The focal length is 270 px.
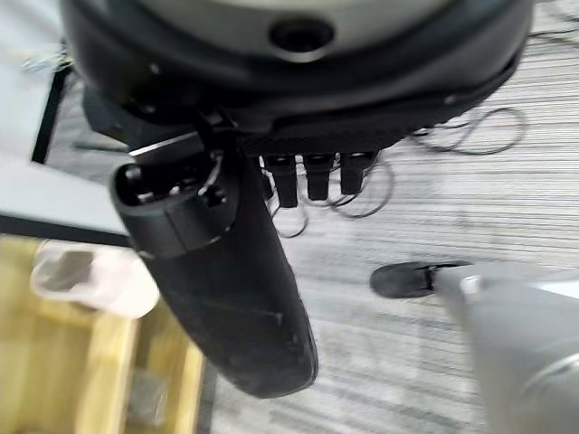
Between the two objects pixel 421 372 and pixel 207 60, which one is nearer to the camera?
pixel 207 60

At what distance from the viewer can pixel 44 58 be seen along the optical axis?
107.6 cm

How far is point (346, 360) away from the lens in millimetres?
600

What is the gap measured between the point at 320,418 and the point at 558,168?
2.306 ft

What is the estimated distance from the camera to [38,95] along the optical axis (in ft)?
3.466

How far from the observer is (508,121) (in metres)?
0.572

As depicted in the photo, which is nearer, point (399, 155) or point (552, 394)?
point (552, 394)

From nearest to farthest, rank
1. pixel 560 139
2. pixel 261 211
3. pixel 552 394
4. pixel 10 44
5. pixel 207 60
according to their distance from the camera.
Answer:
pixel 207 60
pixel 261 211
pixel 552 394
pixel 560 139
pixel 10 44

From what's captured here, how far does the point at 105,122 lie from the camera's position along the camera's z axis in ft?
0.215

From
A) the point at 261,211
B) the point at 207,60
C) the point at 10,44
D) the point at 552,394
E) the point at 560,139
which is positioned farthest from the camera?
the point at 10,44

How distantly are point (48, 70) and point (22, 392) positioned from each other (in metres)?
1.213

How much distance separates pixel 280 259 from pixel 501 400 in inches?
7.78

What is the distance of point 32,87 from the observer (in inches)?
40.72

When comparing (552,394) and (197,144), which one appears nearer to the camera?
(197,144)

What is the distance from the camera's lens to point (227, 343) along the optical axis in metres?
0.076

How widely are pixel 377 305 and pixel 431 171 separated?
318 mm

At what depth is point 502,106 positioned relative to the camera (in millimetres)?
581

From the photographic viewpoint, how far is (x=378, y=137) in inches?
2.63

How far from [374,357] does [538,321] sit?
467mm

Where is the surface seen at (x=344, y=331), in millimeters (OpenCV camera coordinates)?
(125, 237, 610)

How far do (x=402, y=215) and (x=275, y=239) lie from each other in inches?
23.37

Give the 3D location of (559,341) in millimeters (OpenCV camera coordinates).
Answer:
(149, 64, 148)

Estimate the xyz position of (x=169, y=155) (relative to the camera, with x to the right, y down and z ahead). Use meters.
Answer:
(-0.026, -0.015, 0.060)
